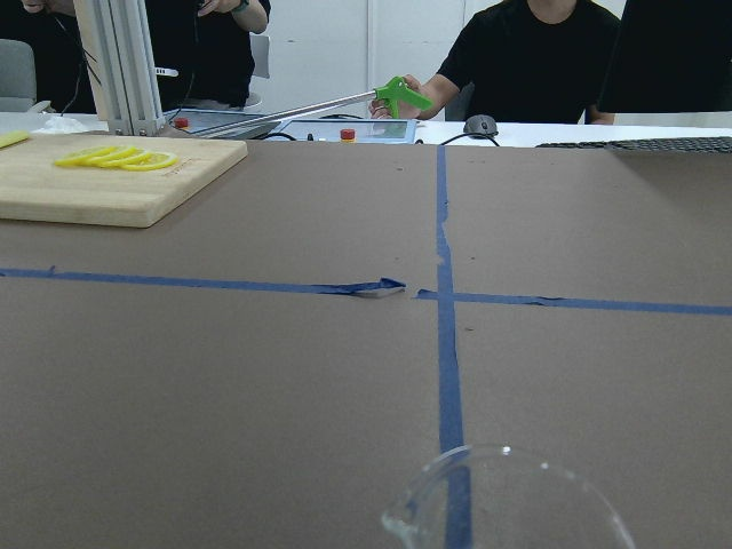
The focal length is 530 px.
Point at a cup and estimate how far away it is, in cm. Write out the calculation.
Location: (482, 496)
Edge pixels: (399, 496), (603, 496)
Apparent size = 603 - 399 = 204 px
Real size ≈ 7.6 cm
Depth = focal length × real size / apparent size = 530 × 7.6 / 204 = 19.7 cm
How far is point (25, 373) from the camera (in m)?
0.263
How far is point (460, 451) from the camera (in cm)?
21.8
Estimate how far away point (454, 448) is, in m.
0.219
